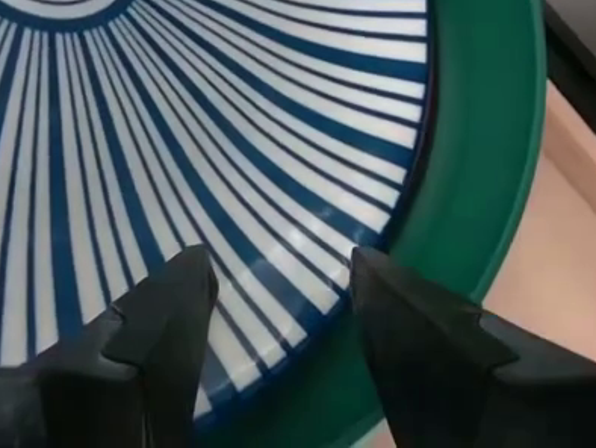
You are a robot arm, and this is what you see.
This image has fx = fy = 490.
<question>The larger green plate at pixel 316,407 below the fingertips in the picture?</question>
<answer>Yes.</answer>
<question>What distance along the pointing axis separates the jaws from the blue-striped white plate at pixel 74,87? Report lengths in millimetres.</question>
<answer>32mm more.</answer>
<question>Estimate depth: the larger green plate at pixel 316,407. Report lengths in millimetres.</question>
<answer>Somewhere near 100mm.</answer>
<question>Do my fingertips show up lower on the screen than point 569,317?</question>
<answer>No.</answer>
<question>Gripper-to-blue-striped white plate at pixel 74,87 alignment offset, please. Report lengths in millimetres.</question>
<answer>I'd say 52mm to the left and 35mm up.</answer>
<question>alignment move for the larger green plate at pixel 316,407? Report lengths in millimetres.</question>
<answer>7mm to the right and 22mm down.</answer>
